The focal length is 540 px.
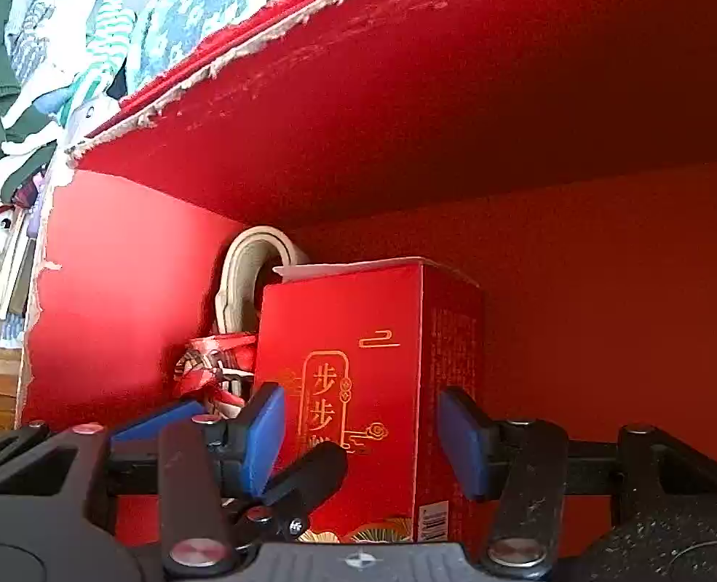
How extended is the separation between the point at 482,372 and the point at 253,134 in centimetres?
12.5

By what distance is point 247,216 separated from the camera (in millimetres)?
290

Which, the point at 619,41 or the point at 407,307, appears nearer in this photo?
the point at 619,41

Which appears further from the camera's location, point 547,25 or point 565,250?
point 565,250

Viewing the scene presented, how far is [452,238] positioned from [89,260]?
0.168 m

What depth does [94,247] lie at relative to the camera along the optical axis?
236mm

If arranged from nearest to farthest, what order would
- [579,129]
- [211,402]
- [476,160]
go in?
[579,129]
[476,160]
[211,402]

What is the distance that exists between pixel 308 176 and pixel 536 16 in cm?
13.1

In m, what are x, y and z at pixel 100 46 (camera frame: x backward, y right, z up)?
(-0.541, -0.307, 0.285)

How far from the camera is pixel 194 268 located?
0.282m

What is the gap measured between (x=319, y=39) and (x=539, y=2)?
58mm

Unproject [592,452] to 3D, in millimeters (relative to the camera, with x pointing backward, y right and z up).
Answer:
(-87, 42, -29)

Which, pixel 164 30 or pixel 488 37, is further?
pixel 164 30

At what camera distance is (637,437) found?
8.5 cm

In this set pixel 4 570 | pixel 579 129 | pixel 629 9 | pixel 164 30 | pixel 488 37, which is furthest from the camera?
pixel 164 30

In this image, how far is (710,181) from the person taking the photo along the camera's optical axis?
0.532 ft

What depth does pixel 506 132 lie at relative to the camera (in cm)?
17.1

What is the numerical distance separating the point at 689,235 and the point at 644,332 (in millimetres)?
38

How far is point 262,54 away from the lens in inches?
5.57

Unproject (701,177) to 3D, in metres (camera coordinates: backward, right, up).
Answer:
(-0.165, 0.124, 0.040)

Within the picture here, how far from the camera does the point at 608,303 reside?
0.593ft

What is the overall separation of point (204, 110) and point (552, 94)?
0.115m

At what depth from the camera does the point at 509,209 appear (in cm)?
21.4
